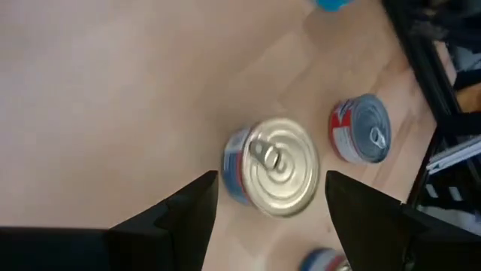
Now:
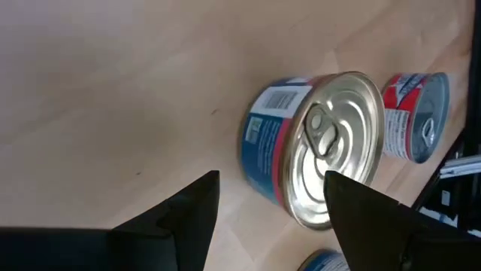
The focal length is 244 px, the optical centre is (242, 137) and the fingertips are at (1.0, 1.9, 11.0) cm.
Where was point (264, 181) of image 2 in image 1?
[239, 194]
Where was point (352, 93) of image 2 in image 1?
[279, 128]
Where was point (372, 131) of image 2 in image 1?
[309, 147]
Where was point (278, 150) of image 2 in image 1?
[238, 171]
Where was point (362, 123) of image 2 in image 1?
[298, 143]
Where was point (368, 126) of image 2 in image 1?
[304, 144]
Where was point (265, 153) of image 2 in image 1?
[234, 175]
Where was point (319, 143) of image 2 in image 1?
[265, 161]
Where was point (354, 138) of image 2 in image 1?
[294, 153]
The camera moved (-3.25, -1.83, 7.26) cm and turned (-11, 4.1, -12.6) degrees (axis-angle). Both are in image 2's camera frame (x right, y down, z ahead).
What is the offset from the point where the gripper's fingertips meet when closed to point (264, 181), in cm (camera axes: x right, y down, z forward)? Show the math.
Match in image 1: (239, 194)
Lens distortion: small
Corrected for the turn = (239, 194) rotated by (11, -4.1, 12.6) degrees = (215, 143)
Disparity in x = 215 - 264 = -49 px
Pixels from centre = 215 - 242 = -27 px
Depth = (focal length * move right - pixels from centre * move ahead) / disparity = (244 * (-3.25) - (-27) * 7.26) / (-49) = (-793 - (-196.02)) / (-49) = -596.98 / (-49) = 12.2 cm
Right of the camera = (x - centre x) * depth / focal length = (264 - 242) * 12.2 / 244 = 1.1 cm
Down from the camera = (y - centre y) * depth / focal length = (181 - 137) * 12.2 / 244 = 2.2 cm
Offset = (right, down, depth) - fingertips = (1.1, 2.2, 12.2) - (1.0, 1.9, 11.0) = (0.1, 0.3, 1.2) cm
Would closing now pinch that exact spot? maybe
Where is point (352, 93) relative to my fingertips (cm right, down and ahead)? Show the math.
Match in image 1: (279, 128)
Lens distortion: small
Corrected for the turn = (279, 128) rotated by (11, -4.1, 12.6) degrees = (268, 87)
Disparity in x = 268 - 352 = -84 px
Pixels from centre = 268 - 242 = 26 px
Depth = (focal length * move right - pixels from centre * move ahead) / disparity = (244 * (-3.25) - 26 * 7.26) / (-84) = (-793 - 188.76) / (-84) = -981.76 / (-84) = 11.7 cm
Right of the camera = (x - centre x) * depth / focal length = (352 - 242) * 11.7 / 244 = 5.3 cm
Down from the camera = (y - centre y) * depth / focal length = (93 - 137) * 11.7 / 244 = -2.1 cm
Offset = (right, down, depth) - fingertips = (5.3, -2.1, 11.7) - (1.0, 1.9, 11.0) = (4.3, -4.0, 0.7) cm
Would closing now pinch that exact spot? no
